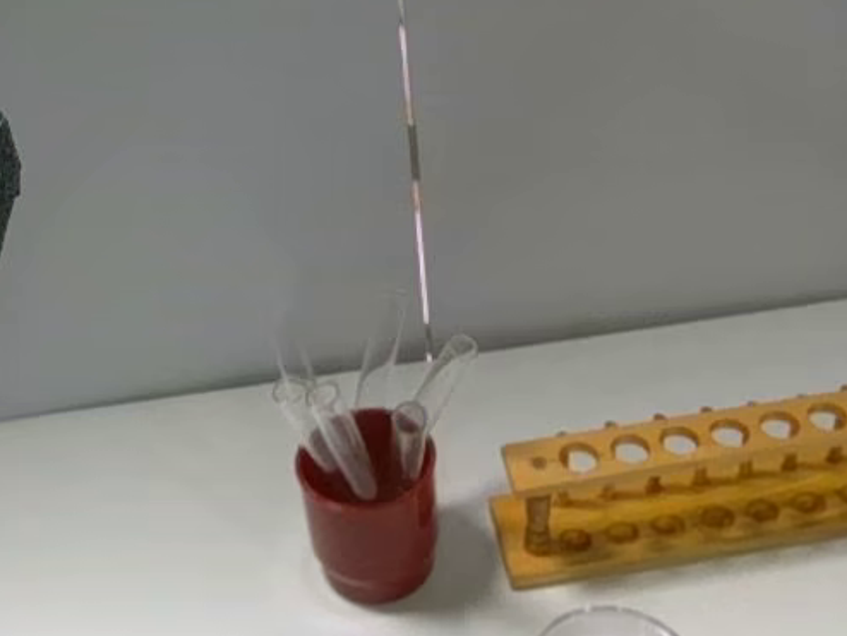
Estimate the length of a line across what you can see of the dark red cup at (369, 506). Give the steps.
Real span ≈ 7.3 cm
Endpoints: (306, 506), (434, 506)
Span in the image = 434 - 306 = 128 px
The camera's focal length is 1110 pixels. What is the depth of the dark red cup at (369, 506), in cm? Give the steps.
Distance from the camera = focal length * real span / span in the image = 1110 * 7.3 / 128 = 63.3 cm
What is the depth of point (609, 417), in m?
0.766
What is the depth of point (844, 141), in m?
0.778
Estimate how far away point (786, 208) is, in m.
0.804
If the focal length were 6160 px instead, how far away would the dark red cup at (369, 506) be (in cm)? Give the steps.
Distance from the camera = focal length * real span / span in the image = 6160 * 7.3 / 128 = 351.3 cm
